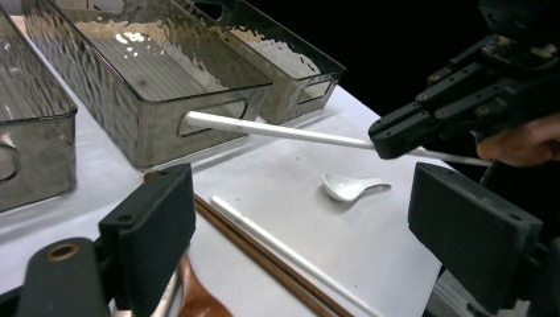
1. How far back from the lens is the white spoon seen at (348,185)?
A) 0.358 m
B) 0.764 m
A
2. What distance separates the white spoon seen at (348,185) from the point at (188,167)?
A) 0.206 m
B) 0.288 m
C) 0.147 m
B
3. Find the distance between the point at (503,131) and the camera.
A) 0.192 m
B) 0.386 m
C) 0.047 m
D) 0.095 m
A
